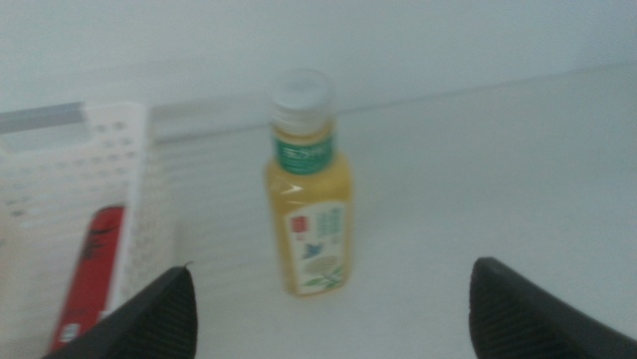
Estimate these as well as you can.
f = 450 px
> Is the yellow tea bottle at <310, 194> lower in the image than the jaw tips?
no
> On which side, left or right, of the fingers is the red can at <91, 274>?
left
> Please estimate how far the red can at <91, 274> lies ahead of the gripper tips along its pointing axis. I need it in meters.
0.207
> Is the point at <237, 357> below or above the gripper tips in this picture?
below
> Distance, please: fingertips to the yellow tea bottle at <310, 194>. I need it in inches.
7.2
